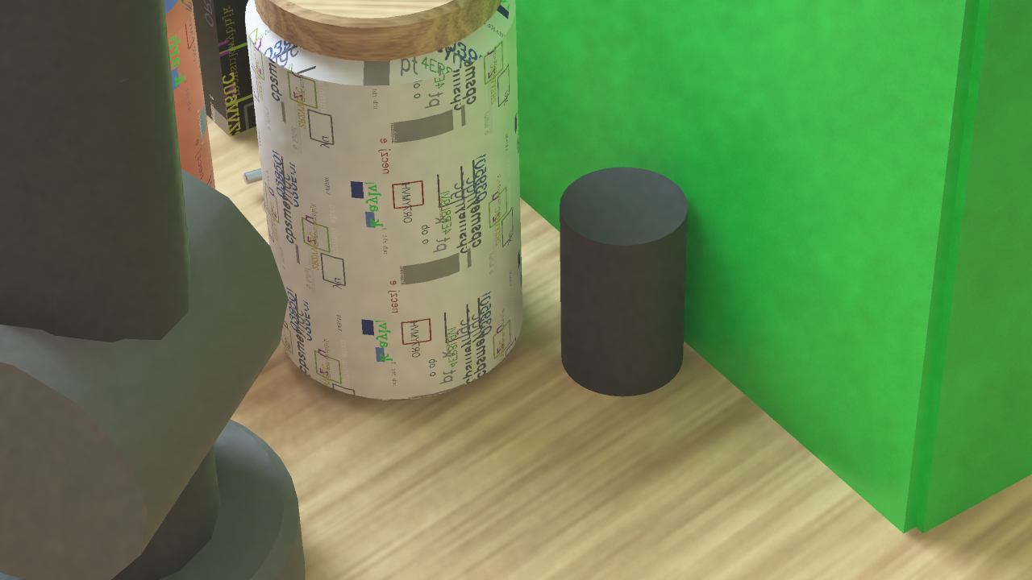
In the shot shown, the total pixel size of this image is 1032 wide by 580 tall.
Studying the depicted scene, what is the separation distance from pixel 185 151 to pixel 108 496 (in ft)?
0.600

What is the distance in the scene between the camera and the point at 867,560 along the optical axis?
73.5 cm

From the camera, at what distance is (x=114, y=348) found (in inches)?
24.61

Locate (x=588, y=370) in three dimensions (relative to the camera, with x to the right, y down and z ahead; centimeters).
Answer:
(2.4, 2.6, 79.1)

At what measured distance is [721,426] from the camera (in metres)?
0.782

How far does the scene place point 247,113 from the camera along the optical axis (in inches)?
35.71

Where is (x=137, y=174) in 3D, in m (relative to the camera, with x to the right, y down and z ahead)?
(-0.094, -0.029, 0.601)

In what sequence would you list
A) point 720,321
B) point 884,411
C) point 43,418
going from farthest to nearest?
point 720,321, point 884,411, point 43,418

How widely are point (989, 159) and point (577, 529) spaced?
179 millimetres

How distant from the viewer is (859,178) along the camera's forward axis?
2.265ft

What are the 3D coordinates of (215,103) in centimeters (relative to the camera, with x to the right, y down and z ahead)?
(-11.2, -7.0, 90.7)

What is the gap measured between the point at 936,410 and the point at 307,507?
0.196m

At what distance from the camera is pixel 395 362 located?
0.776 meters

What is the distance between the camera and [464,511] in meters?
0.755

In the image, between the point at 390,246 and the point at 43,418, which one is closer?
the point at 43,418

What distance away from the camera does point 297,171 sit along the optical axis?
0.739 meters

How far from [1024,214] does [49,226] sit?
27.1 cm

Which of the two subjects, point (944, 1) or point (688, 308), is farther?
point (688, 308)

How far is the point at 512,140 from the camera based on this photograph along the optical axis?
0.756 meters

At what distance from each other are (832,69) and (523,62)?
177 millimetres

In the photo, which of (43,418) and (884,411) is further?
(884,411)

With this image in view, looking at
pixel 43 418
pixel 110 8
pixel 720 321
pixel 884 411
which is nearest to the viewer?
pixel 110 8

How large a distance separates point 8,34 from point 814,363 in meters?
0.294
